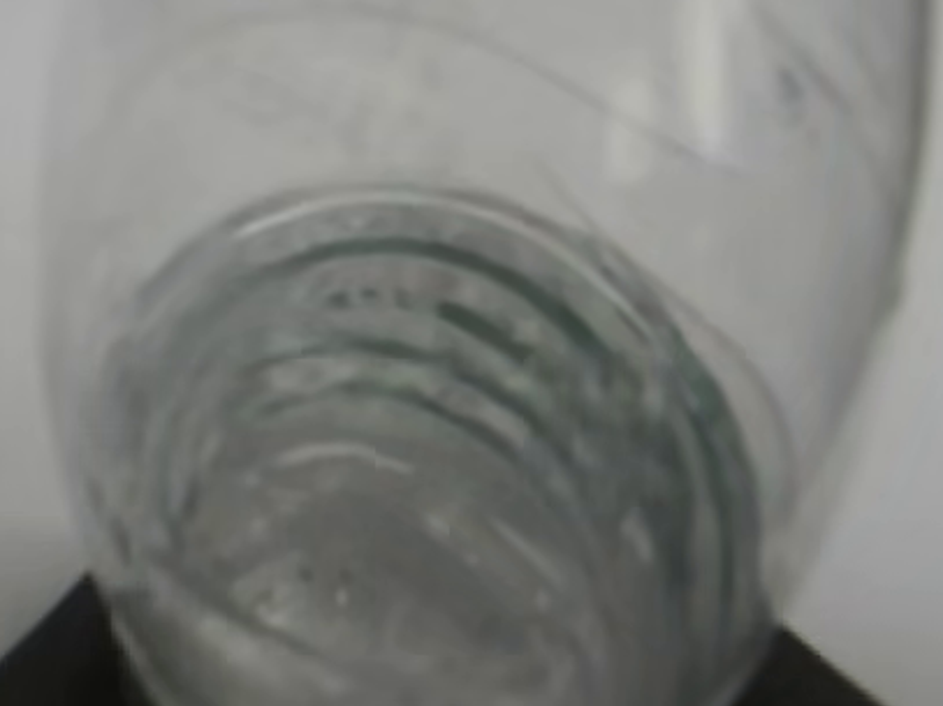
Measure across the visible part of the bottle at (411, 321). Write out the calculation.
Real size ≈ 16.0 cm
Edge pixels: (45, 321), (886, 321)
Apparent size = 886 - 45 = 841 px
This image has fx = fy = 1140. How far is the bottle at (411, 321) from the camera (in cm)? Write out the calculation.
Distance = focal length × real size / apparent size = 1140 × 16.0 / 841 = 21.7 cm
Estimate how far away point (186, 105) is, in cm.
26.2
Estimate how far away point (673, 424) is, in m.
0.208
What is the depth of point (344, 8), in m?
0.299
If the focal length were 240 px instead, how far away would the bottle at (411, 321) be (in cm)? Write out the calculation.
Distance = focal length × real size / apparent size = 240 × 16.0 / 841 = 4.6 cm
